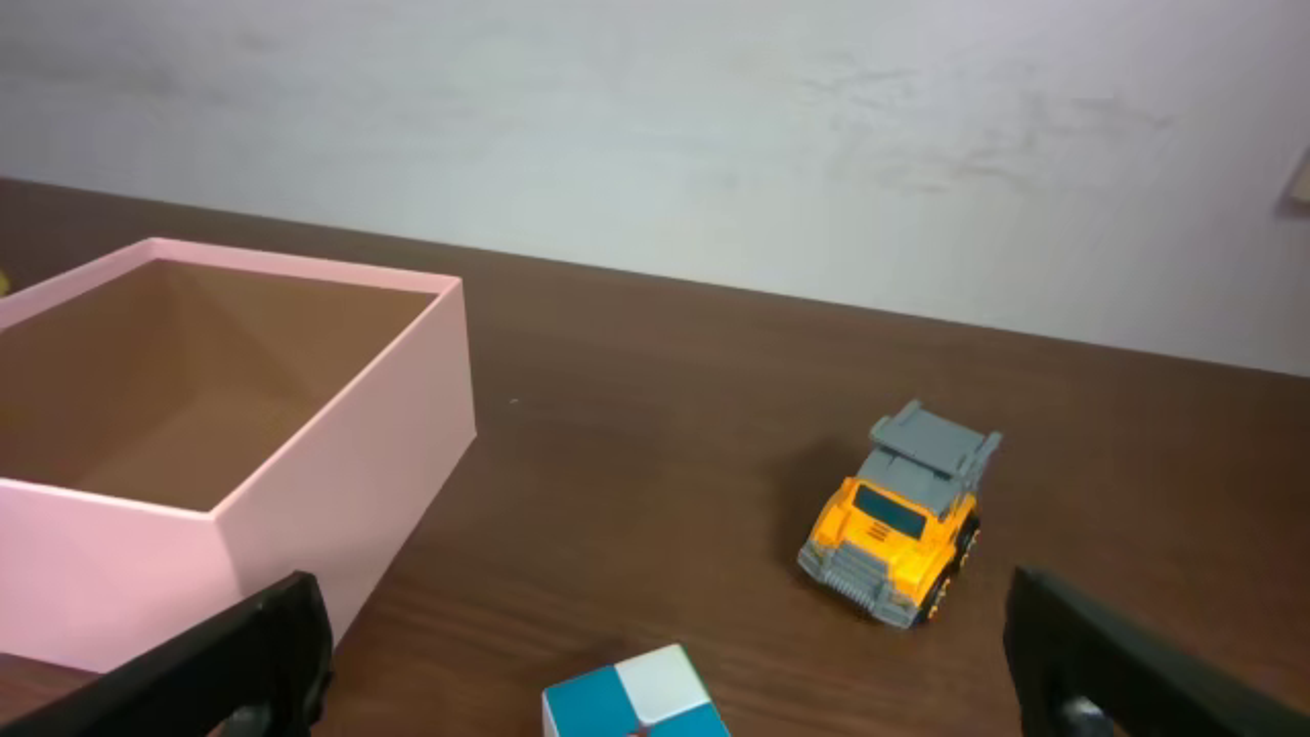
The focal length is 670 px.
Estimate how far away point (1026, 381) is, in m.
0.513
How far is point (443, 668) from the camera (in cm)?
27.1
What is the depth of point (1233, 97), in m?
0.480
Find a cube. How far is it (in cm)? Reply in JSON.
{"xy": [639, 697], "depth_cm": 21.1}
